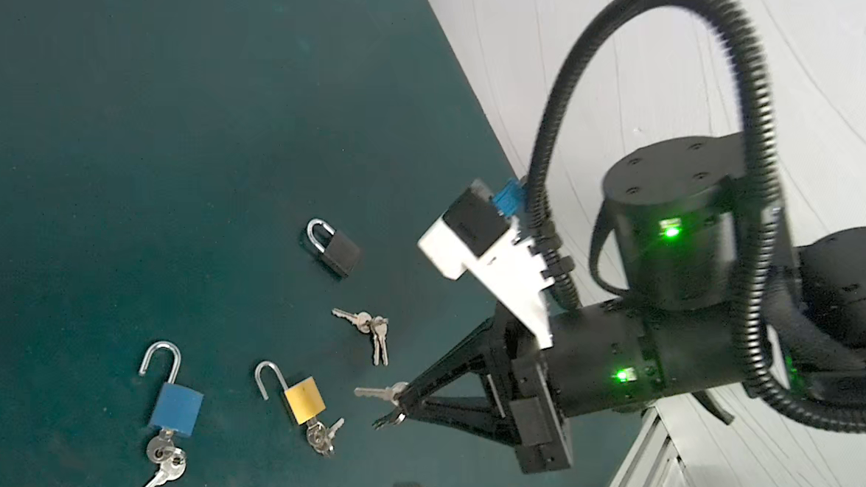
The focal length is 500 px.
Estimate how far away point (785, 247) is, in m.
0.205
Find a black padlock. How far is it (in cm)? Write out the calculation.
Location: (337, 250)
Edges: (307, 227), (354, 266)
Span in the image = sqrt((354 - 307)**2 + (266 - 227)**2) = 61 px
Actual span ~ 5.2 cm
Distance from the camera = focal length * actual span / span in the image = 500 * 5.2 / 61 = 42.6 cm
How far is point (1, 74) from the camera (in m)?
0.308
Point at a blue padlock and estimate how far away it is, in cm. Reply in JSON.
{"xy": [180, 401], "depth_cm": 29.5}
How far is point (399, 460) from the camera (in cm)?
39.4
